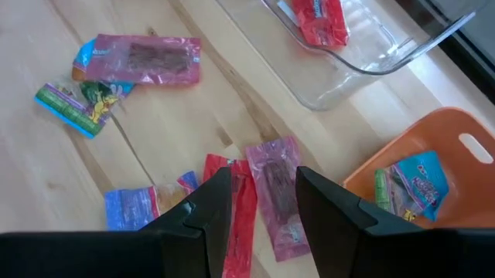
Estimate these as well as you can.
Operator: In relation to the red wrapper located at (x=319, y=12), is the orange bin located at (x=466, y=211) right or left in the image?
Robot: Right
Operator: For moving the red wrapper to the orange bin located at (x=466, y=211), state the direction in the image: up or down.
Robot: Down
